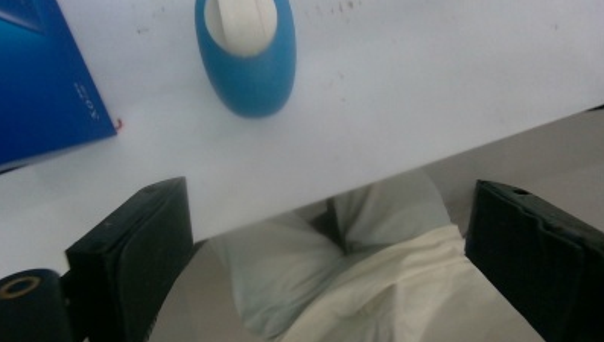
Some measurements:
Question: Give me the difference in range between the surface at 487,139 and the surface at 198,26, the first being farther.
Answer: around 21 cm

Question: the surface at 458,120 or the bottle at 248,57 nearer to camera
Answer: the bottle at 248,57

Question: What is the distance between the camera and the surface at 260,266?
Answer: around 51 cm

Question: what is distance of the surface at 70,133 to the camera
Answer: around 26 cm

Question: Estimate the camera's range to the surface at 47,251.
Answer: around 35 cm

